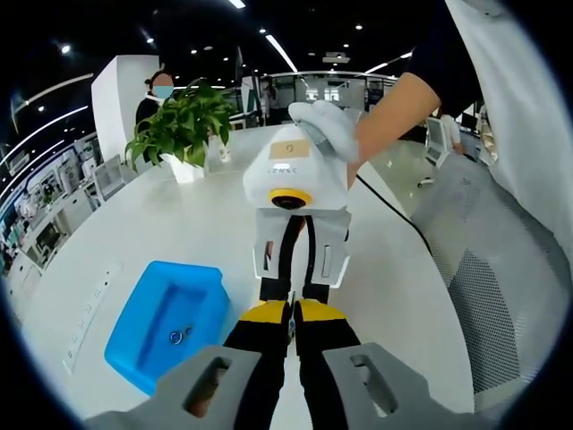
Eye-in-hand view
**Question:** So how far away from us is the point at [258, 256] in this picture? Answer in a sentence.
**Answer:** Looking through the camera, the point at [258, 256] is about 16.9 centimeters away.

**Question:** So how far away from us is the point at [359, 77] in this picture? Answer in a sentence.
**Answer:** Looking through the camera, the point at [359, 77] is about 441.2 centimeters away.

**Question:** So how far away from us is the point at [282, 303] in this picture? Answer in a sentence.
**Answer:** Looking through the camera, the point at [282, 303] is about 10.9 centimeters away.

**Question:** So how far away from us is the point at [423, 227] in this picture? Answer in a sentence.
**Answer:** Looking through the camera, the point at [423, 227] is about 29.4 centimeters away.

